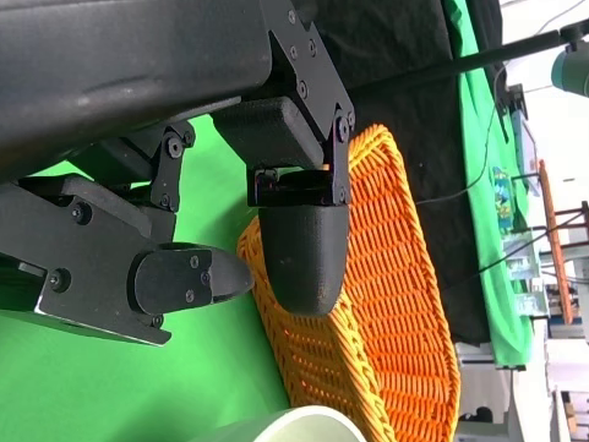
- If I'm looking through this camera, how far away is point (312, 137)? Tell me briefly.
- About 0.126 meters from the camera.
- If I'm looking through this camera, how far away is point (250, 104)? Tell me briefly.
- About 0.118 meters from the camera.
- If I'm looking through this camera, how far away is point (437, 0)? Tell me briefly.
- About 0.757 meters from the camera.
- If I'm looking through this camera, how far away is point (301, 371)? Tell me briefly.
- About 0.346 meters from the camera.
- If I'm looking through this camera, how far away is point (298, 183)? Tell me briefly.
- About 0.140 meters from the camera.
- If I'm looking through this camera, how far away is point (82, 400)? Tell me briefly.
- About 0.223 meters from the camera.
